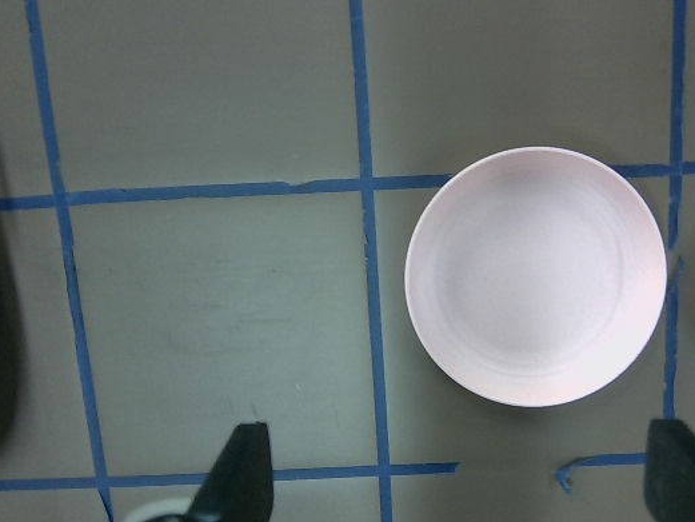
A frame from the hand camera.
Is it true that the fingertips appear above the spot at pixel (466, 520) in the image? Yes
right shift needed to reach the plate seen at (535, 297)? Yes
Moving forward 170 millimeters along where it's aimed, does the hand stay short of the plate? Yes
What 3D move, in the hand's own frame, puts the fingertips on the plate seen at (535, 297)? 77 millimeters to the right, 37 millimeters down, 328 millimeters forward
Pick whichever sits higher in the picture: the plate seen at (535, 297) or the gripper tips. The plate seen at (535, 297)
